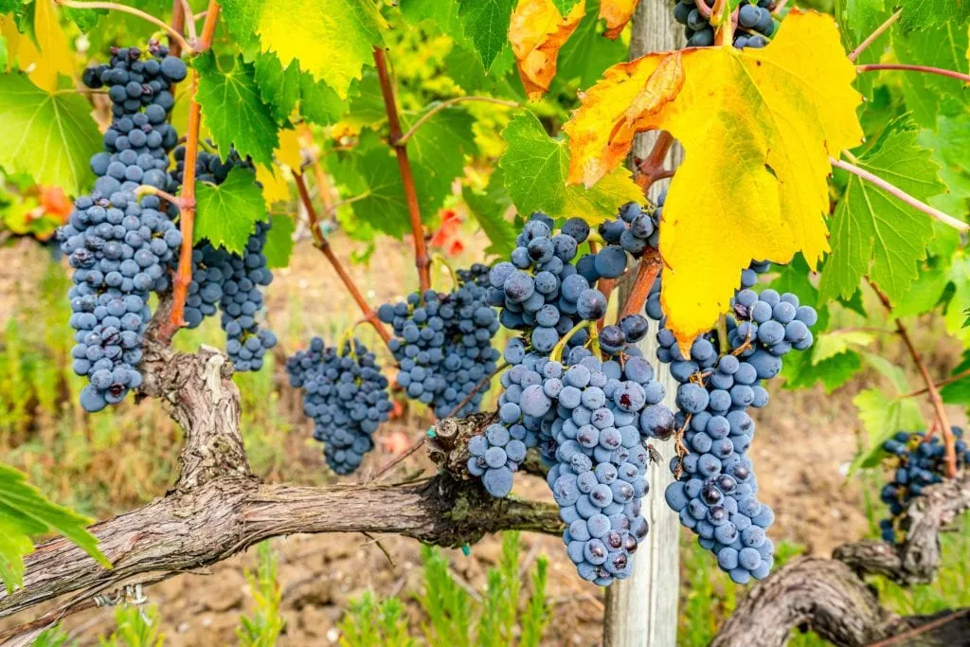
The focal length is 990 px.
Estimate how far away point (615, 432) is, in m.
0.494
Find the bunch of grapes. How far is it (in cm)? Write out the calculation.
Position in the image: (121, 225)
Endpoints: (98, 408), (153, 42)
Size in the image = √((153 − 98)² + (408 − 42)²) = 370 px
True size ≈ 25.0 cm
Depth = focal length × true size ÷ size in the image = 990 × 25.0 ÷ 370 = 66.9 cm
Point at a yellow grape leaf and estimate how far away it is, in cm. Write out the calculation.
Position in the image: (729, 152)
Endpoints: (669, 324), (811, 12)
Size in the image = √((811 − 669)² + (324 − 12)²) = 343 px
True size ≈ 16.2 cm
Depth = focal length × true size ÷ size in the image = 990 × 16.2 ÷ 343 = 46.8 cm
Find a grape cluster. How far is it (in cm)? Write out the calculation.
Position in the image: (729, 425)
Endpoints: (721, 567), (759, 265)
Size in the image = √((759 − 721)² + (567 − 265)²) = 304 px
True size ≈ 16.8 cm
Depth = focal length × true size ÷ size in the image = 990 × 16.8 ÷ 304 = 54.7 cm
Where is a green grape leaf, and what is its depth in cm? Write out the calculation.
Position in the image: (883, 218)
Endpoints: (848, 296), (914, 127)
Size in the image = √((914 − 848)² + (296 − 127)²) = 181 px
True size ≈ 11.4 cm
Depth = focal length × true size ÷ size in the image = 990 × 11.4 ÷ 181 = 62.4 cm
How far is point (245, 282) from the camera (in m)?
0.766
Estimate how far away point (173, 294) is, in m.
0.704
